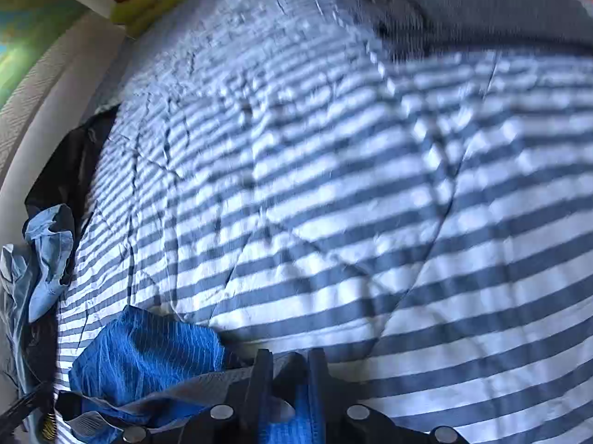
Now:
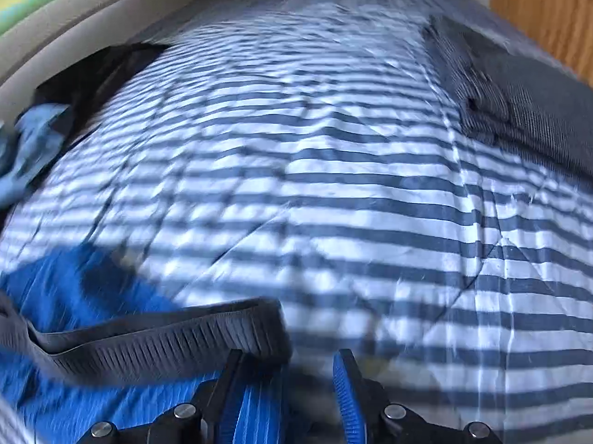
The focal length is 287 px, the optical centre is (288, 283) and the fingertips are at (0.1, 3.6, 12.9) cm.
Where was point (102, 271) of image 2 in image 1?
[148, 325]
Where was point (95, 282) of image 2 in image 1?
[146, 336]
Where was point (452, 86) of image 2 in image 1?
[361, 21]
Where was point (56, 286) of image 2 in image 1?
[118, 353]
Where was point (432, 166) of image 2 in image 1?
[372, 111]
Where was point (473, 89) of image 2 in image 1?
[376, 14]
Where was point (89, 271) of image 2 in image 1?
[137, 331]
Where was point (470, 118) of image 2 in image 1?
[389, 44]
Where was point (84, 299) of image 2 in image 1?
[143, 353]
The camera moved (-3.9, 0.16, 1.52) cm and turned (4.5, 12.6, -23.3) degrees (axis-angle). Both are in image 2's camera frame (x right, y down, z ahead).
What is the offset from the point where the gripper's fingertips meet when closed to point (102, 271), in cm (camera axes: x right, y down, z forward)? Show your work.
In image 1: (148, 325)
Lens distortion: too large to triangulate
Depth ≈ 16.4 cm
Right of the camera ≈ -12.6 cm
Down from the camera ≈ -0.8 cm
From the fingertips = (right, down, depth) - fingertips = (-12.6, -0.8, 16.4) - (0.1, 3.6, 12.9) = (-12.7, -4.4, 3.5) cm
Is that point where the fingertips would close? no
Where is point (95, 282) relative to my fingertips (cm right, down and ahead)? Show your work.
In image 1: (146, 336)
Lens distortion: too large to triangulate
Depth ≈ 15.8 cm
Right of the camera ≈ -12.8 cm
Down from the camera ≈ -0.1 cm
From the fingertips = (right, down, depth) - fingertips = (-12.8, -0.1, 15.8) - (0.1, 3.6, 12.9) = (-12.9, -3.7, 2.9) cm
Is that point where the fingertips would close? no
